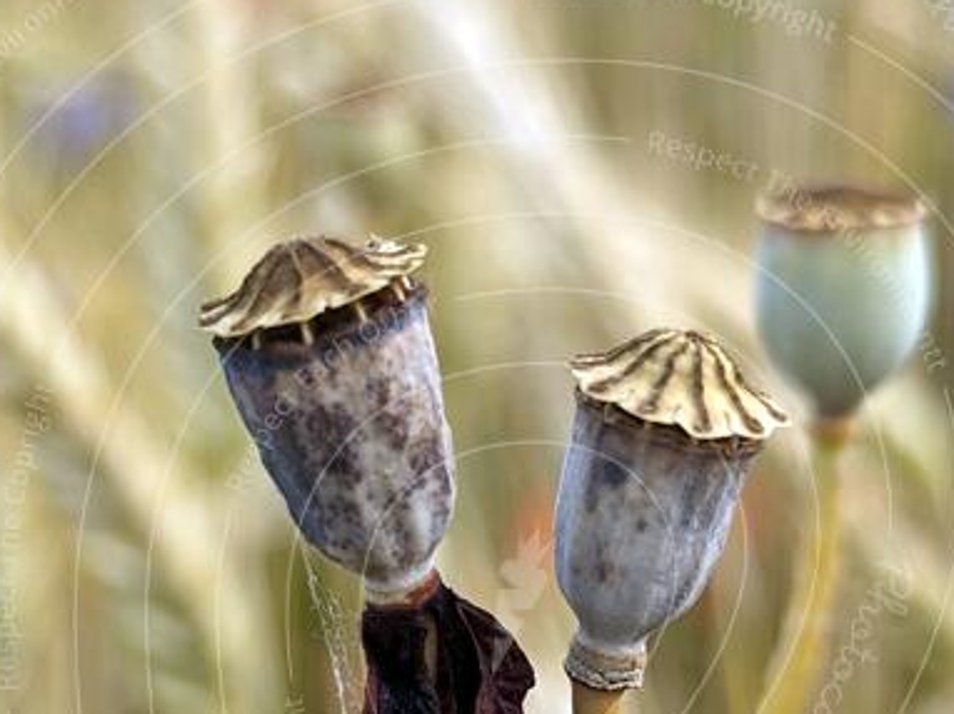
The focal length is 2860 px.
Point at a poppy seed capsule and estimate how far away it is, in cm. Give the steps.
Pixel: (345, 400)
Opposite edges: (298, 238), (403, 597)
Span in pixels = √((403 − 298)² + (597 − 238)²) = 374 px
True span ≈ 1.8 cm
Distance = focal length × true span / span in pixels = 2860 × 1.8 / 374 = 13.8 cm
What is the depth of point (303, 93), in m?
0.20
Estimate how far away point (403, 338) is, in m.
0.14
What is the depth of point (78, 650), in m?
0.20
